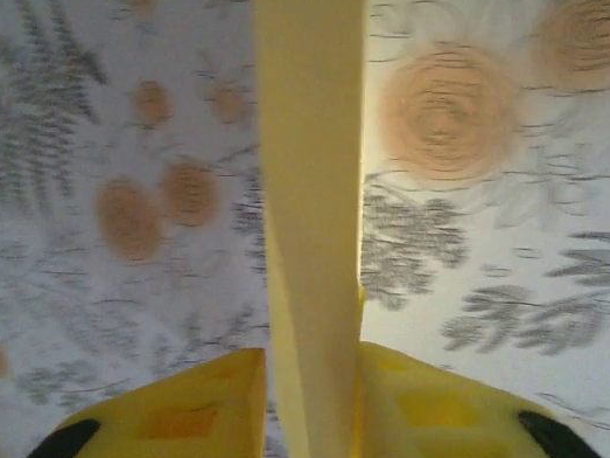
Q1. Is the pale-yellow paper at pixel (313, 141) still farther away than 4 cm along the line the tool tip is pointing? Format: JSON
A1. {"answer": true}

